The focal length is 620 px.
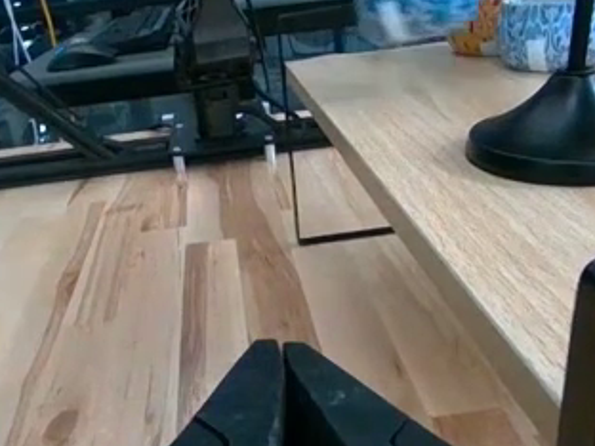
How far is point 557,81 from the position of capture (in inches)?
9.02

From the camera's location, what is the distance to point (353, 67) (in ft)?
1.40

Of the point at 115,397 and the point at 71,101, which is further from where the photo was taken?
the point at 71,101

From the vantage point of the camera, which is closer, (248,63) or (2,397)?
(2,397)

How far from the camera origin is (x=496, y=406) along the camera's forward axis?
1.079 feet

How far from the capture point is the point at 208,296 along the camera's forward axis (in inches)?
17.83

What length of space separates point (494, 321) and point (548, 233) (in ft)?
0.16

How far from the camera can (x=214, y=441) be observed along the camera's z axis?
67mm

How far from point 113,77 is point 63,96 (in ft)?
0.32

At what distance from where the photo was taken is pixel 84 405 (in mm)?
344

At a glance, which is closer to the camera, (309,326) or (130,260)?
(309,326)

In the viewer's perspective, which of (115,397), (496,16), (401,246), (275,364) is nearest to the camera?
(275,364)

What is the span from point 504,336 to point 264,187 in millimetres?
520

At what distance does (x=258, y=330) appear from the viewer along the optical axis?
0.41 meters

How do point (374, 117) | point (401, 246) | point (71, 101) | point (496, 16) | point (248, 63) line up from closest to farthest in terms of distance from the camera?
point (374, 117)
point (496, 16)
point (401, 246)
point (248, 63)
point (71, 101)

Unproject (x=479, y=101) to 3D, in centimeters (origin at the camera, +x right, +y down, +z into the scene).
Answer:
(8.8, -5.8, 31.6)

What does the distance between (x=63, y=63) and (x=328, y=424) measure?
3.713ft

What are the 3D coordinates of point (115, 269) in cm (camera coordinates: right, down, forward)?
(-15.3, 3.9, 50.2)

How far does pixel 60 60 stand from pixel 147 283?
0.76 metres

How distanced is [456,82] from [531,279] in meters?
0.22

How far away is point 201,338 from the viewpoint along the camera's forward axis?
403mm

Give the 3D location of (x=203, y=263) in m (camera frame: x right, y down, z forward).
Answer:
(-0.078, 0.034, 0.499)

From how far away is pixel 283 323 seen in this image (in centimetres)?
41.2
